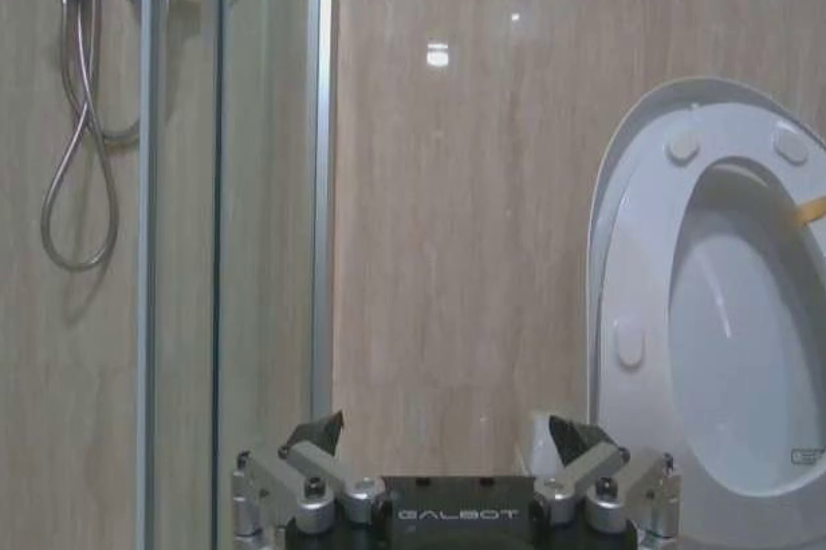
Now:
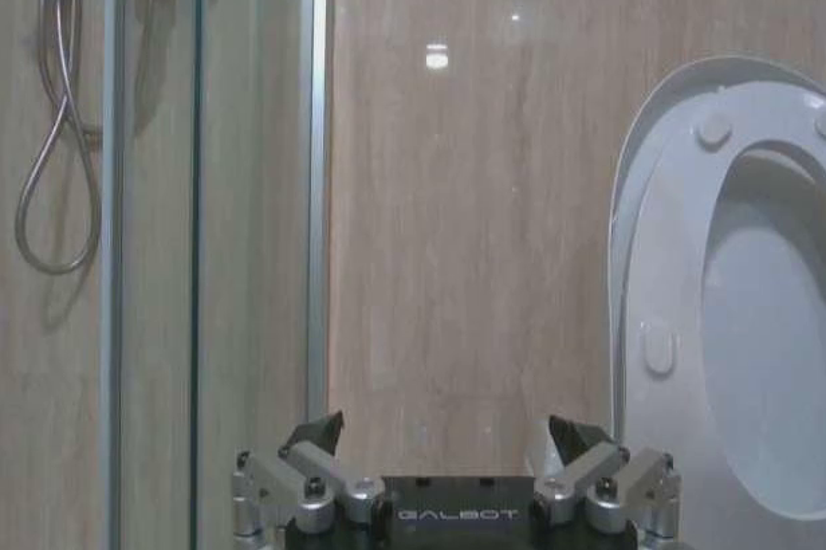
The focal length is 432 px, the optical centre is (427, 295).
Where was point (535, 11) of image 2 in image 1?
[529, 25]
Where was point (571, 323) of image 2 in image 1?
[559, 321]
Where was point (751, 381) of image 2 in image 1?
[717, 375]
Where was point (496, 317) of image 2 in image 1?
[489, 314]
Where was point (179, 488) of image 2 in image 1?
[203, 464]
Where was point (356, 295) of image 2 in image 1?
[357, 293]
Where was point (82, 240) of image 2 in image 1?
[100, 239]
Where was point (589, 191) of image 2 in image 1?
[577, 196]
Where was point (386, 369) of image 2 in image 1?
[386, 362]
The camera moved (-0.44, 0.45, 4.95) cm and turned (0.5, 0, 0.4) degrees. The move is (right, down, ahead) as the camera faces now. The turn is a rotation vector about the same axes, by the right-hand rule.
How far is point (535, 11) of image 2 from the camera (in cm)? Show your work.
In image 1: (529, 25)
Lens distortion: small, but non-square pixels can throw off triangulation
Depth ≈ 74.1 cm
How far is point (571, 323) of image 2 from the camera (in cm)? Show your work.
In image 1: (559, 321)
Lens distortion: small
With the camera's turn undone = (559, 321) rotated by (-0.5, 0, -0.4) degrees = (559, 324)
Parallax in x = 559 - 571 = -12 px
Pixels from centre = 559 - 427 = 132 px
Depth = (focal length * move right - pixels from centre * move ahead) / parallax = (432 * (-0.44) - 132 * 4.95) / (-12) = (-190.08 - 653.4) / (-12) = -843.48 / (-12) = 70.3 cm
